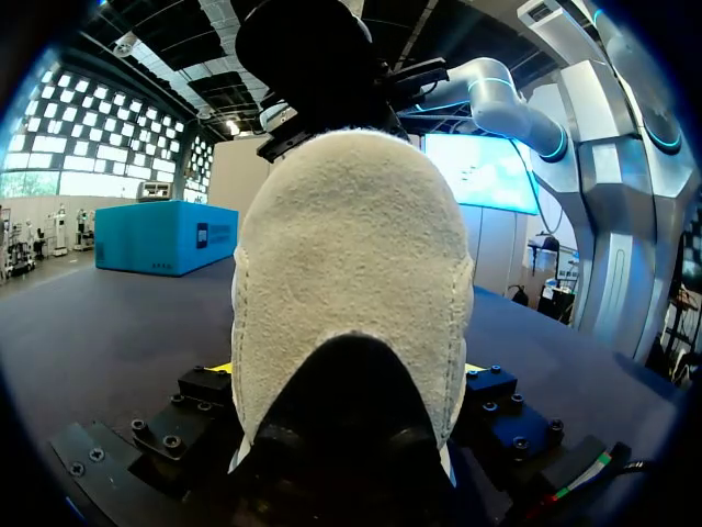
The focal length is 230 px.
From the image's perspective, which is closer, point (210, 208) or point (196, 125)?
point (210, 208)

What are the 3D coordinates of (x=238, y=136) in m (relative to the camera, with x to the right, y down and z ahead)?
(-3.186, -3.803, 5.343)

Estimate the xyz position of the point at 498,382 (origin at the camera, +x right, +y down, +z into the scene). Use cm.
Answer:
(6.4, 4.9, 7.6)

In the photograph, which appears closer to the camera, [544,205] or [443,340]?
[443,340]

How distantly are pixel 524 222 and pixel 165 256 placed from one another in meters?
3.333

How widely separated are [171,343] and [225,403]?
132mm

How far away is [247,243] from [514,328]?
322 mm

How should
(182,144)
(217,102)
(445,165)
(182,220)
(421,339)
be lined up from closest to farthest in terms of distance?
1. (421,339)
2. (182,220)
3. (445,165)
4. (217,102)
5. (182,144)

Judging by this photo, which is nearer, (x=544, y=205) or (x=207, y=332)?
(x=207, y=332)

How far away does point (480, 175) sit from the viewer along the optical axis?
5.221ft

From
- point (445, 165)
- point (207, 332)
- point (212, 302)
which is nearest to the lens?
point (207, 332)

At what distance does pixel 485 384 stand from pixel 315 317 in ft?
0.253

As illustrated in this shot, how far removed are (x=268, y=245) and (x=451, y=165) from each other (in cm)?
209.8

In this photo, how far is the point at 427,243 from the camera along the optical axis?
64 millimetres

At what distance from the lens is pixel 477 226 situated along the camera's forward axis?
226.2cm

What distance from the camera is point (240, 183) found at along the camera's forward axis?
7.553ft

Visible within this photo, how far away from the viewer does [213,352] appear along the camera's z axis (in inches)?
6.09

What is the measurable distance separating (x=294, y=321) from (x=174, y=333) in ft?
0.616

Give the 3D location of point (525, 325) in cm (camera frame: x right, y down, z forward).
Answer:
(25.4, 8.1, 25.5)

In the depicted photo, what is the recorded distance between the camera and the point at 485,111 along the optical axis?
0.334 metres

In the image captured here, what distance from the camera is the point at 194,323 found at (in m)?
0.195

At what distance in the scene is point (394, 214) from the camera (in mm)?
63

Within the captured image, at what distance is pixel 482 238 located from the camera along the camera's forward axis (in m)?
2.265
